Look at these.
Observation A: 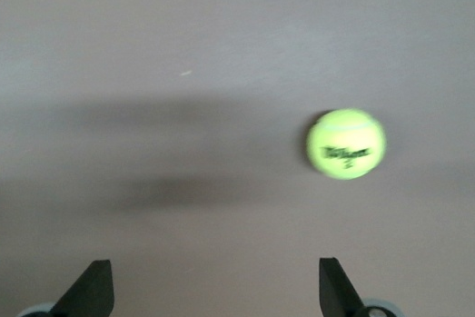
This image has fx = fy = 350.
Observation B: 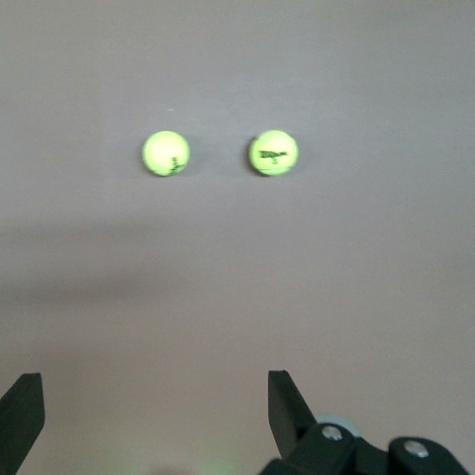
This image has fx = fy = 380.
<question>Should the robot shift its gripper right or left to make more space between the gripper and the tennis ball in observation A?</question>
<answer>left</answer>
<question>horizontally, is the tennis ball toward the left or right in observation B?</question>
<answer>left</answer>
